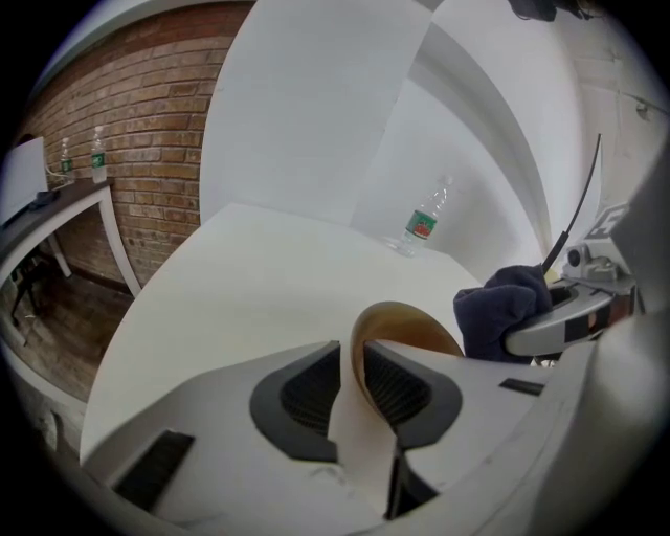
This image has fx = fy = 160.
[request] Along the camera's viewing axis, how much farther is the surface at column 469, row 168 than the surface at column 409, row 134? Reply in plain English.
[reply] The gap is 104 millimetres.
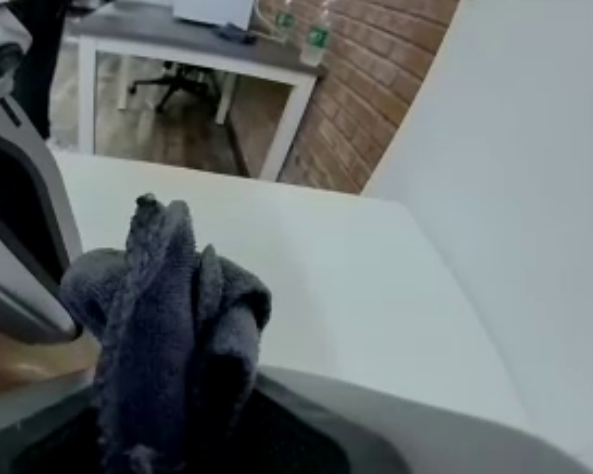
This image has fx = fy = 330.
[request] Along the camera's viewing axis, how much farther is the surface at column 452, row 279 than the cloth at column 170, row 362? Reply in plain English.
[reply] The gap is 279 millimetres.
